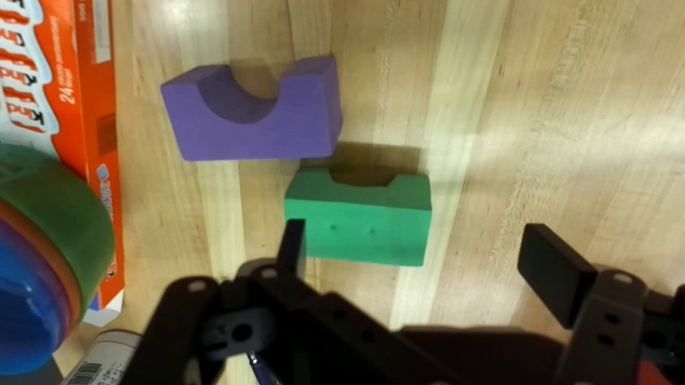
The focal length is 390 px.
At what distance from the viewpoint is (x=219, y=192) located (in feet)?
0.81

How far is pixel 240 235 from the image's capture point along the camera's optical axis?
26.2 cm

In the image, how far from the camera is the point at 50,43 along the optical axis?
0.605ft

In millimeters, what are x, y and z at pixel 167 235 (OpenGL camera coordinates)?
(-122, -30, -272)

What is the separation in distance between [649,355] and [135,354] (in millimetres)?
135

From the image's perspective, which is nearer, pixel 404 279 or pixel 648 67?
pixel 648 67

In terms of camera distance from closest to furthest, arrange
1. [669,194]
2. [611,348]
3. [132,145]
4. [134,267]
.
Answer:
[611,348], [669,194], [132,145], [134,267]

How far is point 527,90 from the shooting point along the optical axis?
7.50 inches

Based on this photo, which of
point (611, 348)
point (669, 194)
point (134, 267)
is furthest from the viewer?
point (134, 267)

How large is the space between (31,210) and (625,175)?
0.29 m

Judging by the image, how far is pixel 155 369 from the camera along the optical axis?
7.9cm

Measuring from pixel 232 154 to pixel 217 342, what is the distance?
101mm

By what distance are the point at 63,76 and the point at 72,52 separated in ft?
0.05

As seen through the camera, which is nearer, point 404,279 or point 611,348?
point 611,348

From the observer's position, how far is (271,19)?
193 millimetres

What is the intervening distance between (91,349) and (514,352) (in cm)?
35.0

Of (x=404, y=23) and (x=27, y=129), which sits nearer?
(x=404, y=23)

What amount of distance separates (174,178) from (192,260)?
6.6cm

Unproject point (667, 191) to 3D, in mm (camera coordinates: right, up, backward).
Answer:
(170, 0, -206)

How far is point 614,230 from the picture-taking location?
22.2cm

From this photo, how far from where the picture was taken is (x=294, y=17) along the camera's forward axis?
19.1cm

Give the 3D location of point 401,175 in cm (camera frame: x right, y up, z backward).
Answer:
(3.2, 1.0, -21.9)

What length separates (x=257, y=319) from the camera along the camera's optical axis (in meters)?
0.11
